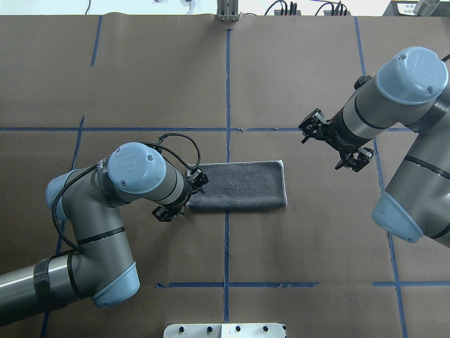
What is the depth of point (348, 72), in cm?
96.9
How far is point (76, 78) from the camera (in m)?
0.95
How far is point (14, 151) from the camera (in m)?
0.86
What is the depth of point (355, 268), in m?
0.77
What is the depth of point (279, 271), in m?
0.77
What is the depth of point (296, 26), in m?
1.03
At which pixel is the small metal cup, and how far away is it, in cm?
(423, 8), 107.7 cm
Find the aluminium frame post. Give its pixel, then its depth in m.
(227, 11), 0.992 m
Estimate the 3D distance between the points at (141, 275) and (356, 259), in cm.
51.0
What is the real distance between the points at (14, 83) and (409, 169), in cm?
102.7
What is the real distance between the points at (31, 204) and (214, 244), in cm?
47.2
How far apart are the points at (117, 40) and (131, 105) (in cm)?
22.8
